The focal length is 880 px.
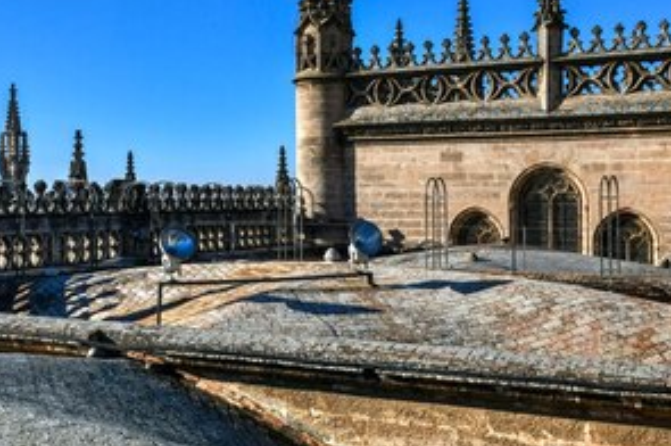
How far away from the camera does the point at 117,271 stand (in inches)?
574

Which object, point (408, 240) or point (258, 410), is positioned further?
point (408, 240)

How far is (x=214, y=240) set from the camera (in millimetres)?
21548

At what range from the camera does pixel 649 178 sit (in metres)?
21.8

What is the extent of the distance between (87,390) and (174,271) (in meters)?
5.99

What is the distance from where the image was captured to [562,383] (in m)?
6.43

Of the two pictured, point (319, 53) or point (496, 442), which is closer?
point (496, 442)

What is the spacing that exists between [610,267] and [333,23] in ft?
37.9

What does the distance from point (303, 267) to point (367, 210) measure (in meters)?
11.2

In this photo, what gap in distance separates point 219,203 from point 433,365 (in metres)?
16.3

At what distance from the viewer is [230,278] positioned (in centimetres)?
1249

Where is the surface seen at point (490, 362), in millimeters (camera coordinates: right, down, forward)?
(1131, 1032, 6708)

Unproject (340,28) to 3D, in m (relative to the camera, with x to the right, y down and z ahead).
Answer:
(0.10, -5.58, 25.26)

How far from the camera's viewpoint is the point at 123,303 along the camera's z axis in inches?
478

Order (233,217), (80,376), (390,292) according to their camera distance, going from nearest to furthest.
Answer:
(80,376) < (390,292) < (233,217)

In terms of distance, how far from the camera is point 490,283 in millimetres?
12133

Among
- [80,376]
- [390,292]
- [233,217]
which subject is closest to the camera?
[80,376]

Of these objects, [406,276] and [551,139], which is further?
[551,139]

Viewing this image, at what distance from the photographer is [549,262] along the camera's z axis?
17823mm

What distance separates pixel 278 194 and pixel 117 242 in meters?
7.80

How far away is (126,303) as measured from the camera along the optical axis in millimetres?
12134

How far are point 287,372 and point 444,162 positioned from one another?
17118 millimetres

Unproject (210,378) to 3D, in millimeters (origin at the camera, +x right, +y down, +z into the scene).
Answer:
(-1087, 1342, 7602)
